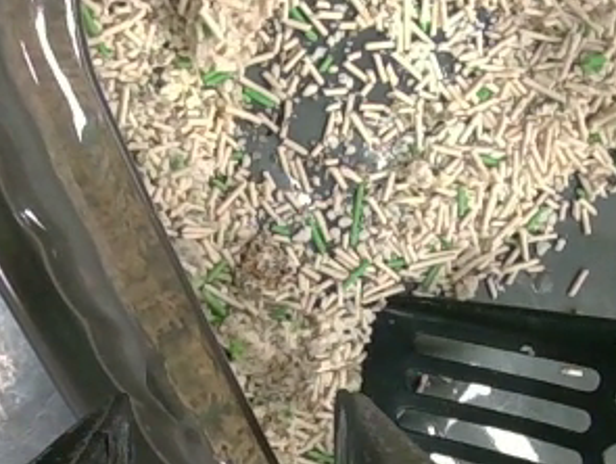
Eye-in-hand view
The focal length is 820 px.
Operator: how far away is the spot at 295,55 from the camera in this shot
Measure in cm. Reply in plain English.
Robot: The spot at 295,55 has a depth from the camera of 23 cm.
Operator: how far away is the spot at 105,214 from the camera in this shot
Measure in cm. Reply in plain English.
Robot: The spot at 105,214 has a depth from the camera of 15 cm.
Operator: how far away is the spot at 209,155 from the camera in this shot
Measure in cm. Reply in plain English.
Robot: The spot at 209,155 has a depth from the camera of 23 cm.
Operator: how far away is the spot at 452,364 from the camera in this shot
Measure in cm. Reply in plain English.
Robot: The spot at 452,364 has a depth from the camera of 24 cm.
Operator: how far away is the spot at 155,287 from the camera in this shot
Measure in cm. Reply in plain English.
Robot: The spot at 155,287 has a depth from the camera of 15 cm.
